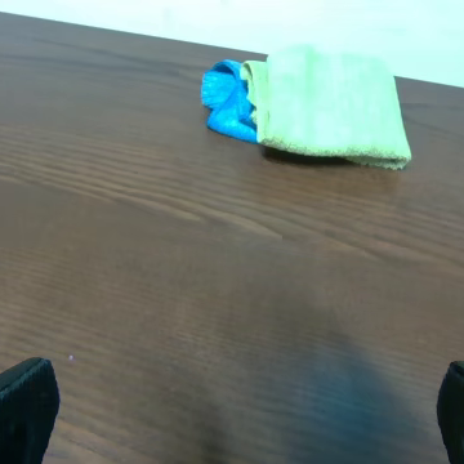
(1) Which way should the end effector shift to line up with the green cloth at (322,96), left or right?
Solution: right
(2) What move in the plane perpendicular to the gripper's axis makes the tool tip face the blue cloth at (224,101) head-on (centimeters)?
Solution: left: 2.0, up: 0.5
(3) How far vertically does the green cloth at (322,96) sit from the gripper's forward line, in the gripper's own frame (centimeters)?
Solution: up: 1.6
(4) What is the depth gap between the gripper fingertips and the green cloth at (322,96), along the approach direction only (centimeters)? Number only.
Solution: 32.7
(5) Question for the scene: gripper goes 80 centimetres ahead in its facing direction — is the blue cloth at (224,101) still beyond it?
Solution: no
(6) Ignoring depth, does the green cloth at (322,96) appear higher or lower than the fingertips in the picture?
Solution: higher
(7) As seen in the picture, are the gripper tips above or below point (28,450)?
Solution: above
